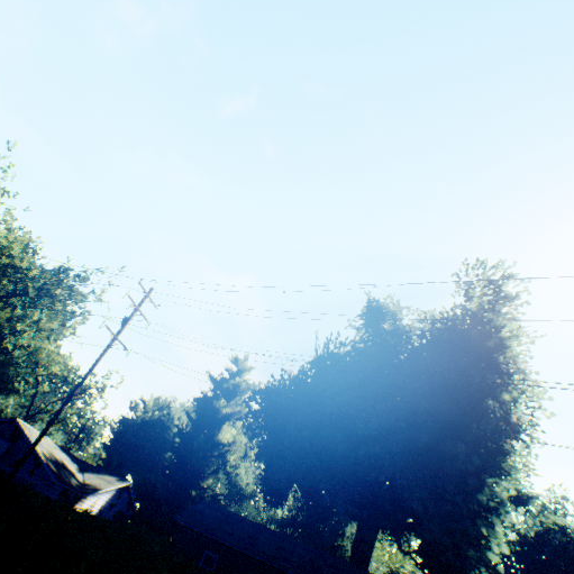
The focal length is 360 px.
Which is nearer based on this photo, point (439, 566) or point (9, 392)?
point (439, 566)

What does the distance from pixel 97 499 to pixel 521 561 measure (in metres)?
48.2

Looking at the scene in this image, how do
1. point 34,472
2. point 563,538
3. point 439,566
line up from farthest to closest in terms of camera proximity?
point 563,538 → point 439,566 → point 34,472

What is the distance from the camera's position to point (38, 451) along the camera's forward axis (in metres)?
23.9

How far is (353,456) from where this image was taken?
29.8 m

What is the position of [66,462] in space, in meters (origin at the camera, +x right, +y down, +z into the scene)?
(-17.55, 13.99, 28.15)

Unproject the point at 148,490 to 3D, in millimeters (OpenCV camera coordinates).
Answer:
(-14586, 21432, 37547)

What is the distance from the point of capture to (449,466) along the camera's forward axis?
2384 centimetres

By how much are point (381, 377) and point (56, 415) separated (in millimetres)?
20552

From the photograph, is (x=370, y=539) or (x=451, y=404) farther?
(x=370, y=539)

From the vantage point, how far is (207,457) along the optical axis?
1635 inches

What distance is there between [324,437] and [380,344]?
34.2ft

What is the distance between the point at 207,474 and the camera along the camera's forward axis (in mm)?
40239

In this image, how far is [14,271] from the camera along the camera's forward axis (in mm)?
44073

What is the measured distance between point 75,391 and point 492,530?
2397cm

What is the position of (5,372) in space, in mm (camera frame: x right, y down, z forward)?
(-53423, 16319, 66344)

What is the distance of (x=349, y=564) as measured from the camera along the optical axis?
28428 millimetres

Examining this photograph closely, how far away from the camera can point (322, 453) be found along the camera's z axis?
30.5 m

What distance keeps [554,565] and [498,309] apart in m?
36.8

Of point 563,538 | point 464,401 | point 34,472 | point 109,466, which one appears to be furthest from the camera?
point 109,466

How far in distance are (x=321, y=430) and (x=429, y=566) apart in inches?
564

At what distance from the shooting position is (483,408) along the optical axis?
26.5 m

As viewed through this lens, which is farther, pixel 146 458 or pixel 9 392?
pixel 9 392
